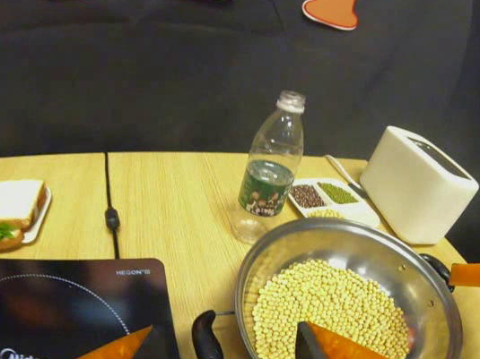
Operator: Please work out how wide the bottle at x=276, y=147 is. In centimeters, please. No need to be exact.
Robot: 5 centimetres
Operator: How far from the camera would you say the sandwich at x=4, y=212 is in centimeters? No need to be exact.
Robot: 31 centimetres
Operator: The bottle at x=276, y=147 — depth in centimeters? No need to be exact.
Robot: 30 centimetres
